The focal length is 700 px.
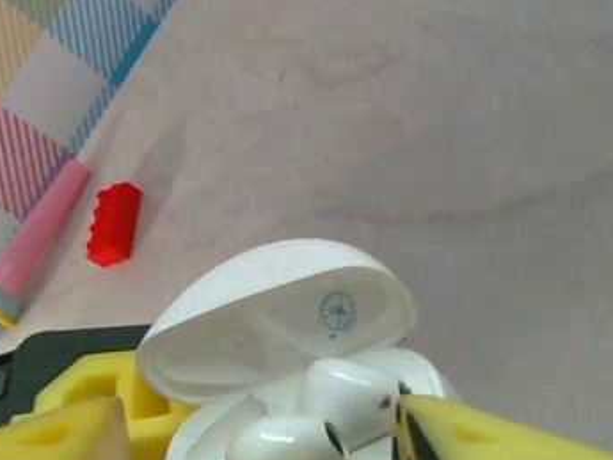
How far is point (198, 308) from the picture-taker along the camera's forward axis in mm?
112

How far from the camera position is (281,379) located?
0.116 meters

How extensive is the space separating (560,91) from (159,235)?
300 millimetres

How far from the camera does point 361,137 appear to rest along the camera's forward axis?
452 mm

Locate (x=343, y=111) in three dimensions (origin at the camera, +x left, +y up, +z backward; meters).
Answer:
(-0.025, 0.081, -0.473)

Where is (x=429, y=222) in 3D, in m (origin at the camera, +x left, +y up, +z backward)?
(-0.067, 0.005, -0.392)

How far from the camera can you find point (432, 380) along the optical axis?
0.105m

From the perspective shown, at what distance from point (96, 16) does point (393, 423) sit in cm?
69.4

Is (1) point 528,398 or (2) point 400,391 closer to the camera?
(2) point 400,391

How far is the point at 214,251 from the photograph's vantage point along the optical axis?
482 mm

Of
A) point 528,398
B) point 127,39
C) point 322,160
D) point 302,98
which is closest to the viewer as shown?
point 528,398

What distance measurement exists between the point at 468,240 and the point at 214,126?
254 mm

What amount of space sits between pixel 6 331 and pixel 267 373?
0.527 meters

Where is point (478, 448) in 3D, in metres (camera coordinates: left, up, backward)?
(-0.018, -0.023, -0.078)

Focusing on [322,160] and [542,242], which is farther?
[322,160]

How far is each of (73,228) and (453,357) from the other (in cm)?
38.1

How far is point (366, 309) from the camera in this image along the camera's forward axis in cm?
10.9

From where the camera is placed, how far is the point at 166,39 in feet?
2.196

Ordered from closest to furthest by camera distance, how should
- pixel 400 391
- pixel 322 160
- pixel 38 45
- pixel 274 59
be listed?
pixel 400 391 < pixel 322 160 < pixel 274 59 < pixel 38 45

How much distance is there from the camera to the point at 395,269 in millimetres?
391

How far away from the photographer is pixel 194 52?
627 mm

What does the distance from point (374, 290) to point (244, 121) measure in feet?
1.441

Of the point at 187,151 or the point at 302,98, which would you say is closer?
the point at 302,98
